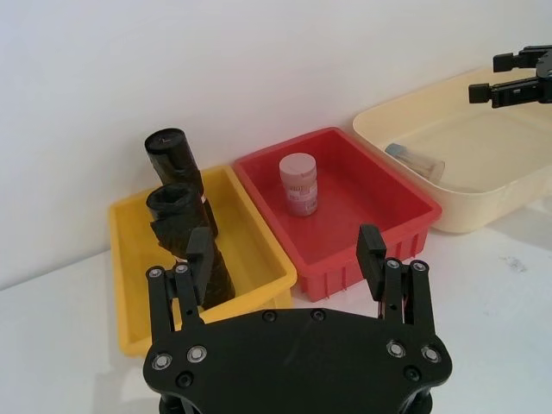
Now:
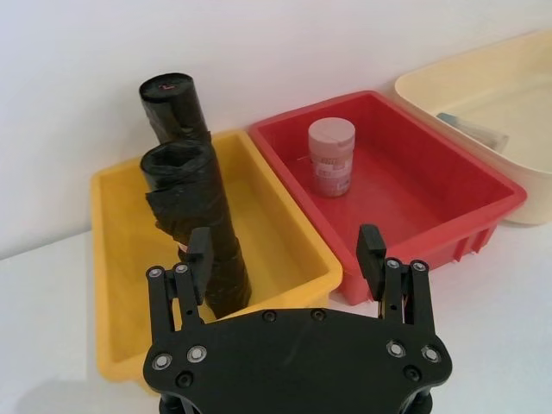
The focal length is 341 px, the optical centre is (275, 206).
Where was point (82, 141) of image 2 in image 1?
[101, 181]
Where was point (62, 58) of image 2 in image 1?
[88, 123]
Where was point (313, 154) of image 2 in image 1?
[284, 183]
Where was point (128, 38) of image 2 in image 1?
[135, 105]
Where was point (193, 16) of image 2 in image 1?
[183, 85]
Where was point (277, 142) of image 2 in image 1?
[256, 173]
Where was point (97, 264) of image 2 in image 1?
[116, 275]
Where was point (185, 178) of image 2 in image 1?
[177, 211]
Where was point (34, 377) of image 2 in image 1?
[71, 362]
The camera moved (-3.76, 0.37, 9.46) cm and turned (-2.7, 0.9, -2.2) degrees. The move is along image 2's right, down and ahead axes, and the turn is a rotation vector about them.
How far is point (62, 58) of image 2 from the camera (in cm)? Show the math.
Match in image 1: (88, 123)
Lens distortion: small
With the camera's turn undone = (88, 123) rotated by (2.7, -0.9, 2.2) degrees = (82, 98)
Parallax in y = 98 - 58 = 40 px
Pixels from centre = 98 - 206 = -108 px
Depth = (focal length * move down - pixels from centre * move ahead) / parallax = (341 * 0.37 - (-108) * 9.46) / 40 = (126.17 - (-1021.68)) / 40 = 1147.85 / 40 = 28.7 cm
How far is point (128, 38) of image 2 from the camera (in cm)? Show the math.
Match in image 1: (135, 105)
Lens distortion: small
With the camera's turn undone = (135, 105) rotated by (2.7, -0.9, 2.2) degrees = (131, 81)
Parallax in y = 81 - 38 = 43 px
Pixels from centre = 81 - 206 = -125 px
Depth = (focal length * move down - pixels from centre * move ahead) / parallax = (341 * 0.37 - (-125) * 9.46) / 43 = (126.17 - (-1182.5)) / 43 = 1308.67 / 43 = 30.4 cm
